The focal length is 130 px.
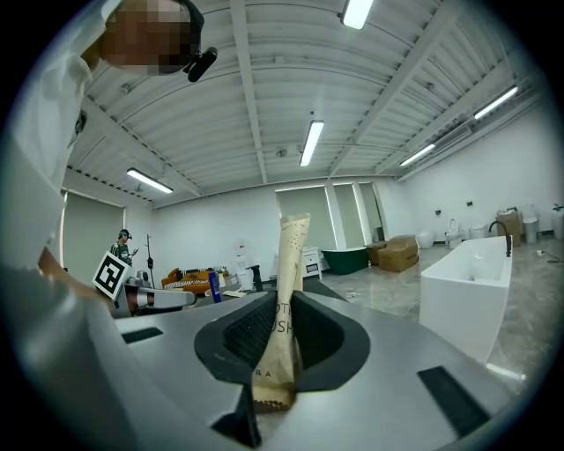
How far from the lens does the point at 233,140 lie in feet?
6.52

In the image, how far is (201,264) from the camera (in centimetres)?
329.9

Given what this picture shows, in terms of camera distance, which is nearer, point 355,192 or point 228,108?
point 228,108

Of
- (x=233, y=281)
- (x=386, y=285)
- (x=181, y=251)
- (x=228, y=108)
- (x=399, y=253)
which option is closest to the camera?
(x=228, y=108)

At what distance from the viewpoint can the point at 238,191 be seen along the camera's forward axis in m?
3.63

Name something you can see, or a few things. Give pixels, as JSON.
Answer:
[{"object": "beige tube", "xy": [286, 282]}]

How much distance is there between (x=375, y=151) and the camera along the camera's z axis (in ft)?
9.20

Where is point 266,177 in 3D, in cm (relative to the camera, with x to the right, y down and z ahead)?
(-53.2, -136.4, 349.8)

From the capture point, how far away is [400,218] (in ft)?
12.48

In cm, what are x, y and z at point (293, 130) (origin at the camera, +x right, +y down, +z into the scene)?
(13.8, -168.9, 203.0)

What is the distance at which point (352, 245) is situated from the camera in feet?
12.45

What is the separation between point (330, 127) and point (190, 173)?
10.061 ft

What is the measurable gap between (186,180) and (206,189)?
732mm

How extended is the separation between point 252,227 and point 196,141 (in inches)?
94.15

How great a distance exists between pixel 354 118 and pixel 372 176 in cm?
281.8

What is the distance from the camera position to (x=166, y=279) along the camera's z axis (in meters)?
2.69

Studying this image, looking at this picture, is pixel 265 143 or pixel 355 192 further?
pixel 355 192

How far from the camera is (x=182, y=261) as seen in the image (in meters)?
3.25
